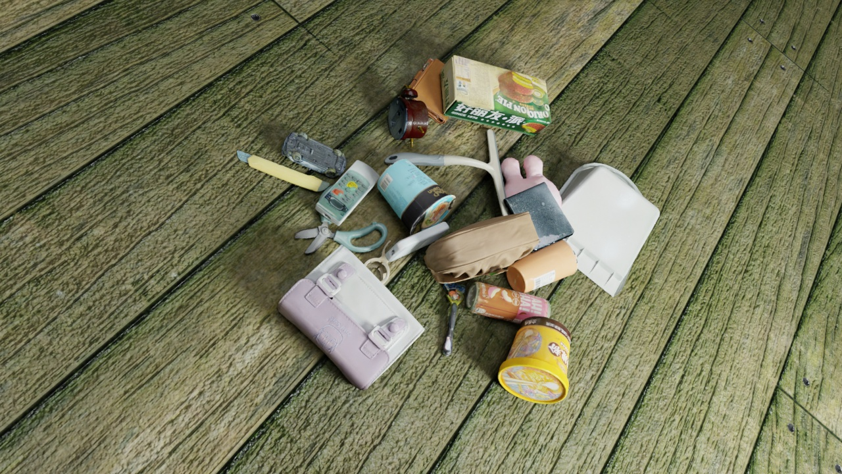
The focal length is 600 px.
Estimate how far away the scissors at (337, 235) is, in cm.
109.1
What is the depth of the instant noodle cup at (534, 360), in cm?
105.4
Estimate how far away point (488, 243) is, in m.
1.036
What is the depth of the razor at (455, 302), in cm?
107.9
